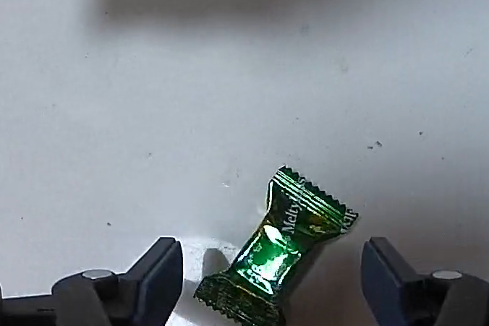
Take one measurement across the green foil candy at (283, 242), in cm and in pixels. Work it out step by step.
Real size ≈ 5.8 cm
Edges: (231, 319), (320, 188)
Apparent size = sqrt((320 - 231)^2 + (319 - 188)^2) = 158 px
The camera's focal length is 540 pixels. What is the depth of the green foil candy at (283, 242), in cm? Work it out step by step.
Depth = focal length * real size / apparent size = 540 * 5.8 / 158 = 19.8 cm
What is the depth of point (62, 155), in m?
0.21
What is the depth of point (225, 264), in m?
0.20
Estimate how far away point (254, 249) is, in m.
0.19
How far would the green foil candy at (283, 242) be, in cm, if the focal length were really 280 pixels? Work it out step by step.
Depth = focal length * real size / apparent size = 280 * 5.8 / 158 = 10.3 cm
